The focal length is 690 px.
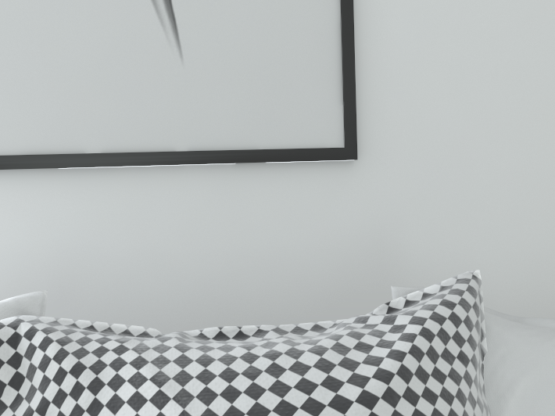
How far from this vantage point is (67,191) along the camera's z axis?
3.30 ft

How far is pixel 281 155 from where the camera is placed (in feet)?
3.48

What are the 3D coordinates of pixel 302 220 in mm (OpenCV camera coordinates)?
(40, 19, 1089)

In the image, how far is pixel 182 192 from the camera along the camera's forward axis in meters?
1.04

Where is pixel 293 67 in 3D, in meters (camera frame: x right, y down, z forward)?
(0.02, -0.21, 1.07)

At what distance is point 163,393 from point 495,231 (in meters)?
0.74

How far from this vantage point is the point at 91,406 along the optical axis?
610 millimetres

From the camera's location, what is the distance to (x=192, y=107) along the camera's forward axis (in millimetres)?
1034

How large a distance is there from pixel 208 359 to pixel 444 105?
673 millimetres

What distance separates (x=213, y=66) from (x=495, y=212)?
53 cm

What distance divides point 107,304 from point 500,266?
2.13ft

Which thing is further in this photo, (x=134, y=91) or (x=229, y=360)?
(x=134, y=91)

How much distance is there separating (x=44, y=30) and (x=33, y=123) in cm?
13

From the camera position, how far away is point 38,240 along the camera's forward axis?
1.00m

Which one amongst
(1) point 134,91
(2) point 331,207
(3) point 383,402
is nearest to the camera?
(3) point 383,402

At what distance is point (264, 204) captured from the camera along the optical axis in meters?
1.07

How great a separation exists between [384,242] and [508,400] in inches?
17.6

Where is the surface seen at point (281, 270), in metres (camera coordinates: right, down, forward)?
(0.01, 0.10, 1.08)

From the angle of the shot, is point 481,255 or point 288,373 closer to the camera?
point 288,373

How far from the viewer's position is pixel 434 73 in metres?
1.13

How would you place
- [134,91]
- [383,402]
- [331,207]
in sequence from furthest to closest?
[331,207]
[134,91]
[383,402]

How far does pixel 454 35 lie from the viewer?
114cm

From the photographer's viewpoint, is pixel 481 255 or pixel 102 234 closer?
pixel 102 234
